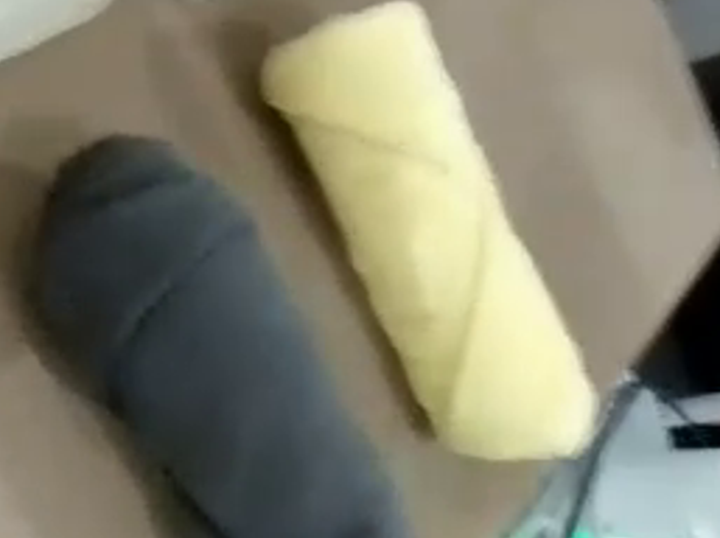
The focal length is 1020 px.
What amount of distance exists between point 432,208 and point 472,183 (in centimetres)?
2.4

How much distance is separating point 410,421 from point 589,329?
20.1 centimetres

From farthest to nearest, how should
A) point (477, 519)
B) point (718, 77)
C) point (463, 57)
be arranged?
1. point (718, 77)
2. point (463, 57)
3. point (477, 519)

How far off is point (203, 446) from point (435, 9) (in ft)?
1.182

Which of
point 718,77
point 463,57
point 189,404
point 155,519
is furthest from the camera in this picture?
point 718,77

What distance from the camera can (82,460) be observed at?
14.13 inches

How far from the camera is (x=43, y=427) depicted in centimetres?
35.0

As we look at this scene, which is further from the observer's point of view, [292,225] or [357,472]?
[292,225]

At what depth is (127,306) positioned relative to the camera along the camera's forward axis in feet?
1.048

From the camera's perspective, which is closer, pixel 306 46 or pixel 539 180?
pixel 306 46

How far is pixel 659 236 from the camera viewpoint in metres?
0.769

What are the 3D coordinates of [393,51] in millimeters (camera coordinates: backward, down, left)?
(-443, -96, -16)

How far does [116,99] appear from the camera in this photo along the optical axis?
411mm

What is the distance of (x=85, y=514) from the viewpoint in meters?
0.354

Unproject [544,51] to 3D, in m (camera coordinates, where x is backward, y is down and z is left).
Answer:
(-0.697, -0.153, -0.130)

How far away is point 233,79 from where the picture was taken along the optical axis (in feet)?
1.523

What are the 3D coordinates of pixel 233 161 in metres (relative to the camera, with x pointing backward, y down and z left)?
(-0.452, -0.049, 0.056)

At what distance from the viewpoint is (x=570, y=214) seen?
66.8 centimetres

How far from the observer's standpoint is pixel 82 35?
40.5 centimetres

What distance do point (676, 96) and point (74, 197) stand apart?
0.675m

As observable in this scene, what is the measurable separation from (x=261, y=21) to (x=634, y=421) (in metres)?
0.621

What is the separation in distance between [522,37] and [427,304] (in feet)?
0.966

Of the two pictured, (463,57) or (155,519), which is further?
(463,57)
